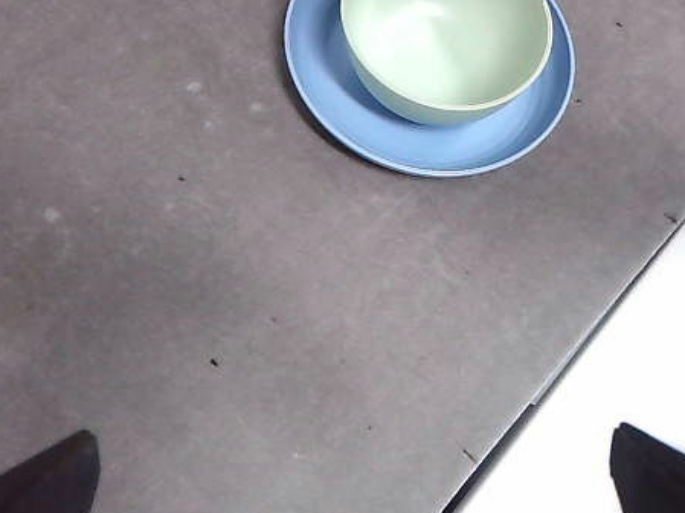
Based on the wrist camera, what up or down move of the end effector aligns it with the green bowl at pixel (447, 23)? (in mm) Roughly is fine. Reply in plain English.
69 mm up in the wrist view.
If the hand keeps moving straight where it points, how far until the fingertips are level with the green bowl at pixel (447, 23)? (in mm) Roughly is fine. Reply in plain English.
425 mm more.
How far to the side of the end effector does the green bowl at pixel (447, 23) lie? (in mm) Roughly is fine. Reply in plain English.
Maybe 63 mm right.
